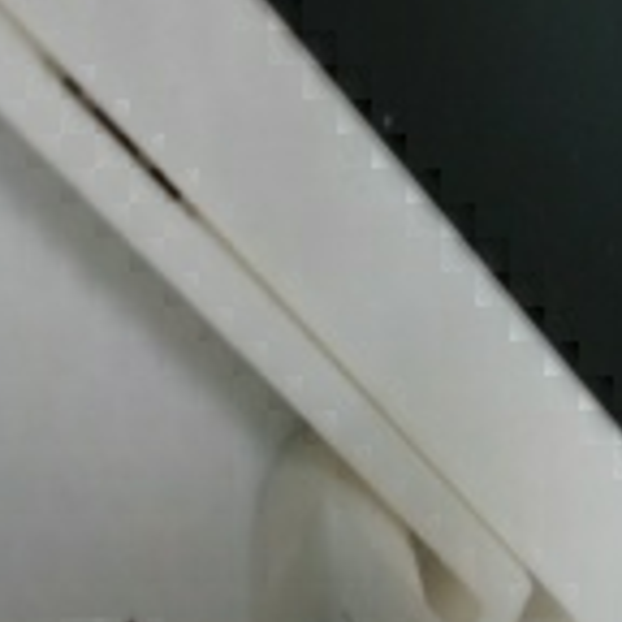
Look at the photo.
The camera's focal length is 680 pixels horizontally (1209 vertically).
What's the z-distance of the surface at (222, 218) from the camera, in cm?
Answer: 10.9 cm
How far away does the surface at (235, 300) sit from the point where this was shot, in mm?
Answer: 111 mm
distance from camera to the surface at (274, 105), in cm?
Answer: 10.6 cm
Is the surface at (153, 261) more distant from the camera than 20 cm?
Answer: No
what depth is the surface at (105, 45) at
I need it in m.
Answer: 0.104 m
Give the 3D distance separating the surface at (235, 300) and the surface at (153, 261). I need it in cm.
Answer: 1.3 cm
